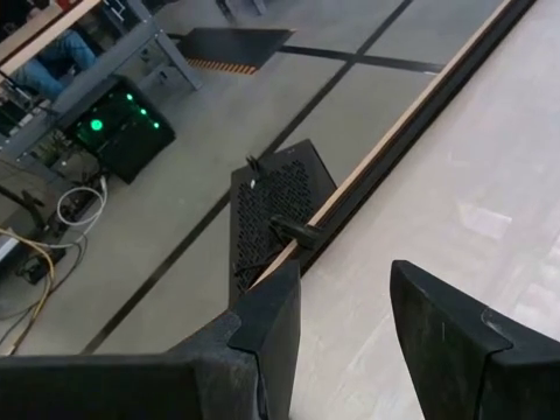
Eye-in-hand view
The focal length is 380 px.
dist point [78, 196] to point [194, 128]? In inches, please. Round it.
35 inches.
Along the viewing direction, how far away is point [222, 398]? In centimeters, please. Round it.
4 centimeters.
